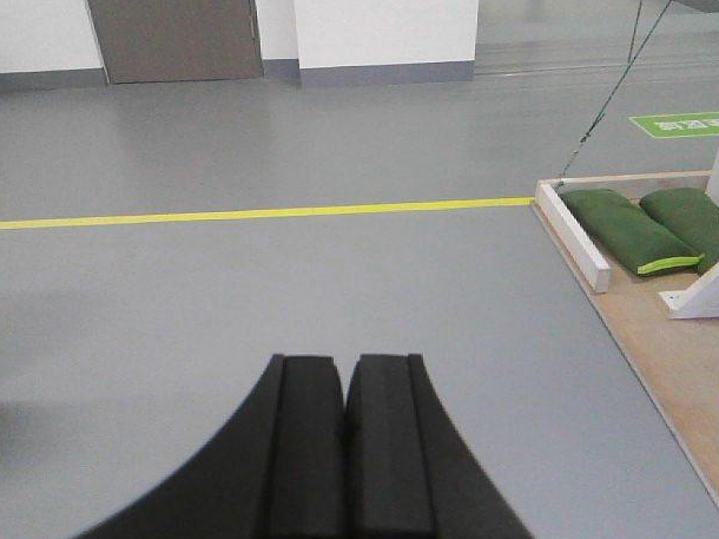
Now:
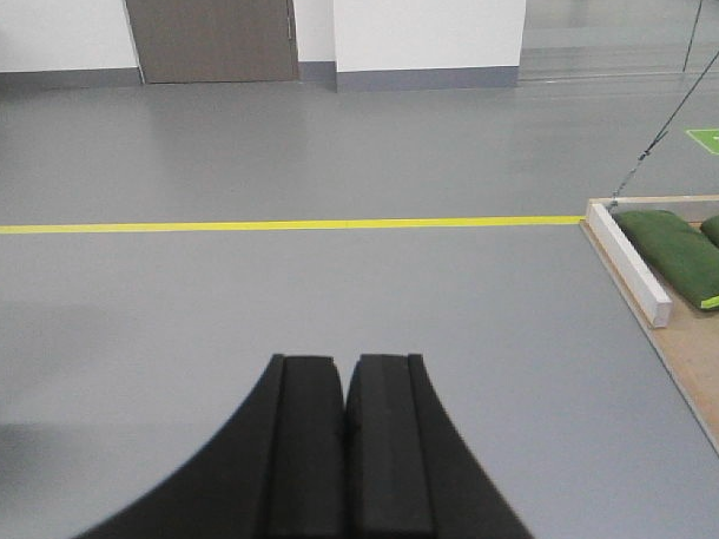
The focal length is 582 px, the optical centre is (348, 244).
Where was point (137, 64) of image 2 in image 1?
[101, 64]
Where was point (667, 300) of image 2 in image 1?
[607, 267]
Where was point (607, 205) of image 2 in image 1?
[554, 186]
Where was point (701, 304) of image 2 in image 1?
[638, 270]
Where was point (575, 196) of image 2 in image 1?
[527, 179]
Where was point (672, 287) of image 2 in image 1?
[613, 256]
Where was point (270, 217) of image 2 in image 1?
[239, 207]
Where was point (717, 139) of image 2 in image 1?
[657, 125]
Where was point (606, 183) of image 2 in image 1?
[555, 166]
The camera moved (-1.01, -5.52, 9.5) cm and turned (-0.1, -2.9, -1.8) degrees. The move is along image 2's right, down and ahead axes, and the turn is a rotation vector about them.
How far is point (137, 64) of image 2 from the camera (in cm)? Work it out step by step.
In image 1: (101, 64)
Lens distortion: small
With the camera's turn undone = (101, 64) rotated by (0.1, 2.9, 1.8) degrees = (141, 59)
Shift in y = 59 − 64 = -5 px, too small to triangulate
Depth ≈ 341.1 cm
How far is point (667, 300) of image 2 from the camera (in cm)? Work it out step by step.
In image 1: (607, 267)
Lens distortion: small
With the camera's turn undone = (607, 267) rotated by (0.1, 2.9, 1.8) degrees = (642, 275)
Shift in x = 642 − 667 = -25 px
Pixels from centre = 642 − 348 = 294 px
Depth = (focal length × move right − pixels from centre × move ahead) ÷ shift = (582 × (-1.01) − 294 × 9.5) ÷ (-25) = (-587.82 − 2793) ÷ (-25) = -3380.82 ÷ (-25) = 135.2 cm
